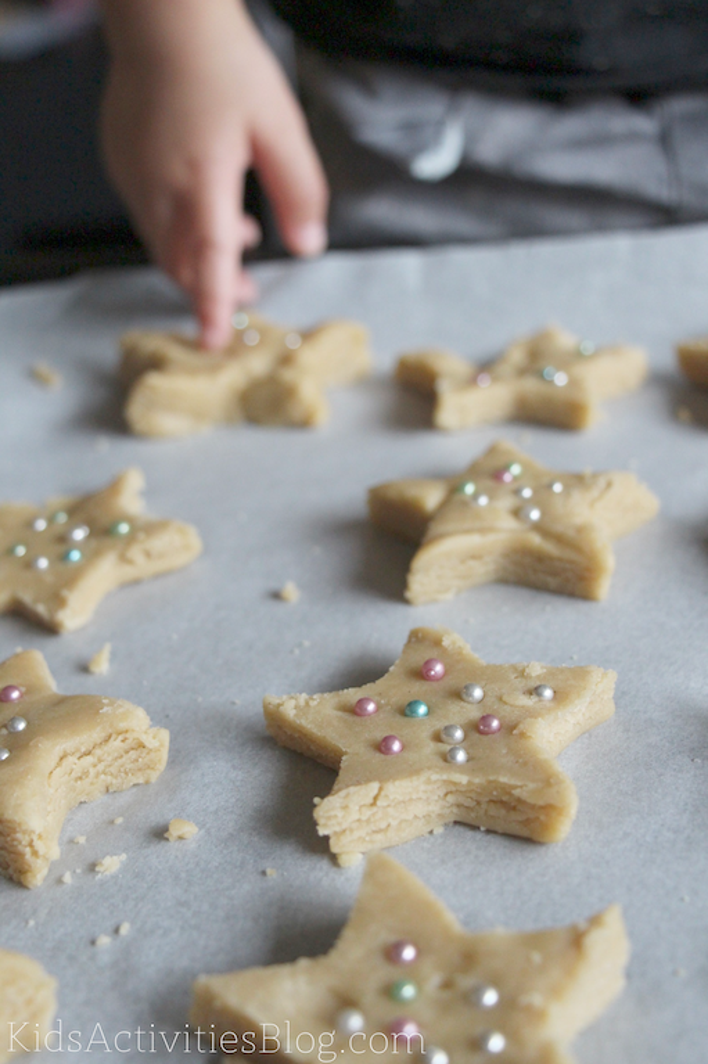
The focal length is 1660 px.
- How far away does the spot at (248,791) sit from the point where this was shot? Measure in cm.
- Approximately 33 centimetres.
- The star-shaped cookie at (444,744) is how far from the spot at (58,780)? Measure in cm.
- Approximately 8 centimetres.
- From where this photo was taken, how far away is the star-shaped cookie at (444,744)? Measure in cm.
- Approximately 32 centimetres.
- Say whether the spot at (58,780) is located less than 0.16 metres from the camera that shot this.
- No.
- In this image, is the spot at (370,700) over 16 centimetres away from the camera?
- Yes.
